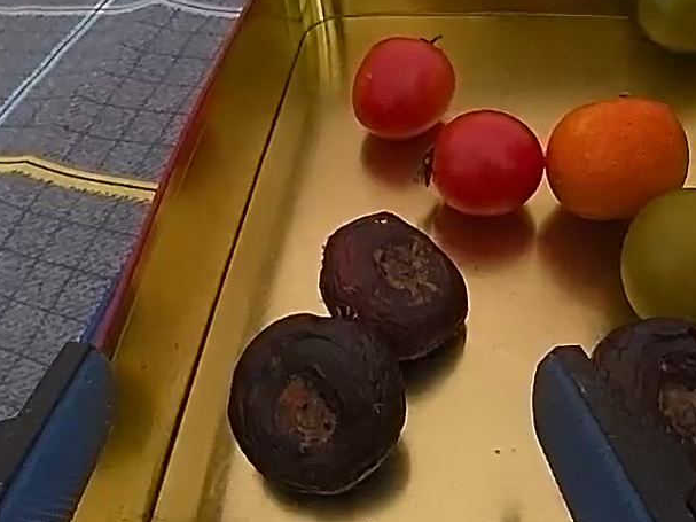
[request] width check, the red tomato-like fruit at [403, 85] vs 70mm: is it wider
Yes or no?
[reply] no
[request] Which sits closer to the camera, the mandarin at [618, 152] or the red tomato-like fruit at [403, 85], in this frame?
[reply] mandarin
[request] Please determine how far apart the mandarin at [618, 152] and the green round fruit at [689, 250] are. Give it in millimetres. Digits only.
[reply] 34
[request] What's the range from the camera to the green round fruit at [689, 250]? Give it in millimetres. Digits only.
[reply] 147
